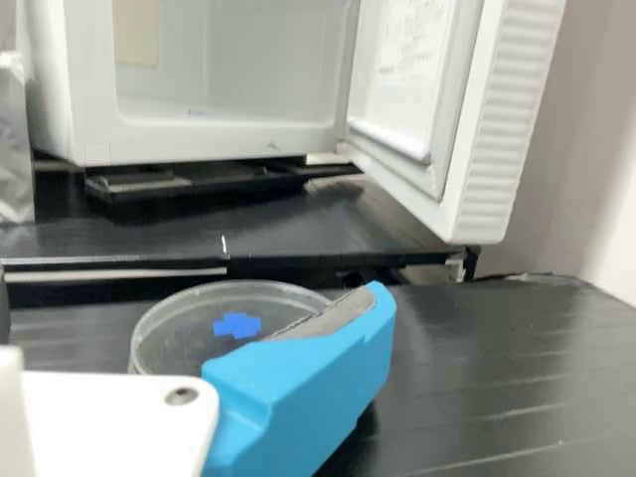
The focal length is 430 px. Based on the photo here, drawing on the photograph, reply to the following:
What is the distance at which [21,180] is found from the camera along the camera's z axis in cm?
31.8

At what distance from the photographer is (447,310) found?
0.24 meters

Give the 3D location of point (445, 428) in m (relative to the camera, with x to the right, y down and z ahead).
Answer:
(0.045, 0.070, 0.160)

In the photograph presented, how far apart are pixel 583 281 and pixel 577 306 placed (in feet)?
0.14

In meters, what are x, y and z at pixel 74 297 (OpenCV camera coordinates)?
(-0.159, 0.039, 0.282)

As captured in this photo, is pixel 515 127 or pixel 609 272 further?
pixel 609 272

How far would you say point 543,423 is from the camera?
0.17 meters

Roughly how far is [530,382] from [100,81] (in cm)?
34.5

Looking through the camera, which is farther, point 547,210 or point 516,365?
point 547,210

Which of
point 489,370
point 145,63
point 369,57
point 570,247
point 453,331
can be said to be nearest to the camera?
point 489,370

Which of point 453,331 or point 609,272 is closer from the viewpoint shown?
point 453,331

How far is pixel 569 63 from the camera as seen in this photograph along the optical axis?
1.081 feet

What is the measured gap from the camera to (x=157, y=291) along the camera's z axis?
0.29 metres

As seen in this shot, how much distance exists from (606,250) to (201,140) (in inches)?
13.42

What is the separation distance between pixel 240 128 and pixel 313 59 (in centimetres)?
17.0

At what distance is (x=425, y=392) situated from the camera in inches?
6.98

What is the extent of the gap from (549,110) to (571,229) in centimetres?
9.7

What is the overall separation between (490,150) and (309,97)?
0.36 m

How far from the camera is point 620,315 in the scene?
25.5 centimetres

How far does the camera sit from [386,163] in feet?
1.22

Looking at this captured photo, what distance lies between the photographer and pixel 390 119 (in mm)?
377

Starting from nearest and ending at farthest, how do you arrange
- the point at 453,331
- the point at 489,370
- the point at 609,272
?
the point at 489,370
the point at 453,331
the point at 609,272

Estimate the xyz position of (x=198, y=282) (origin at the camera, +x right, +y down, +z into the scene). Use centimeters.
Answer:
(-8.5, 3.1, 30.2)
